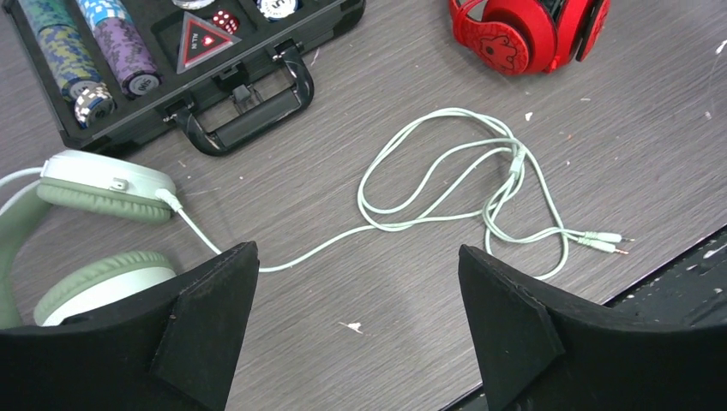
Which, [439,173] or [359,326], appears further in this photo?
[439,173]

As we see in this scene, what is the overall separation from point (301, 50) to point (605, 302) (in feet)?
1.287

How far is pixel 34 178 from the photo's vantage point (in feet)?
1.286

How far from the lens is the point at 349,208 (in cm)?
37.3

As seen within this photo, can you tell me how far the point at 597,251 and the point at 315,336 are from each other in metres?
0.282

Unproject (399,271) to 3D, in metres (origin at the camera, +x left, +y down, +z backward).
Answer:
(-0.035, 0.062, -0.357)

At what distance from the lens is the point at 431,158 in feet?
1.255

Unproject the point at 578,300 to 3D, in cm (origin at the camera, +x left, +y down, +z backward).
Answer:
(-5.3, 2.3, -9.0)

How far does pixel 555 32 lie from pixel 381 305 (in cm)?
29.8

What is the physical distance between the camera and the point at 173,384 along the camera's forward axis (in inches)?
3.25

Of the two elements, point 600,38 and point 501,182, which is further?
point 600,38

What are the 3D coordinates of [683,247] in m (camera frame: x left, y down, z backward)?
(-0.308, 0.039, -0.352)

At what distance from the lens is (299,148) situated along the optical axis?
39.1 centimetres

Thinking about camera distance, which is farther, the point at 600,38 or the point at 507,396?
the point at 600,38

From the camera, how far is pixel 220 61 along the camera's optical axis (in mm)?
359

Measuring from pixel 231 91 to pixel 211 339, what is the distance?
12.94 inches

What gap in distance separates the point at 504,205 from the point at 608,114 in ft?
0.508

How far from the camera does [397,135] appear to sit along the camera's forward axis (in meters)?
0.377

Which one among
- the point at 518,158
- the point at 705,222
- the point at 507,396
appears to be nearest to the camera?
the point at 507,396

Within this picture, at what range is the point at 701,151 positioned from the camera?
0.375m

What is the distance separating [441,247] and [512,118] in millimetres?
160

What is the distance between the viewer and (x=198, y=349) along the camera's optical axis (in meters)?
0.094

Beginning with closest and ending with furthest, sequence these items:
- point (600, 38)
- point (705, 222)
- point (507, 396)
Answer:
point (507, 396) < point (705, 222) < point (600, 38)
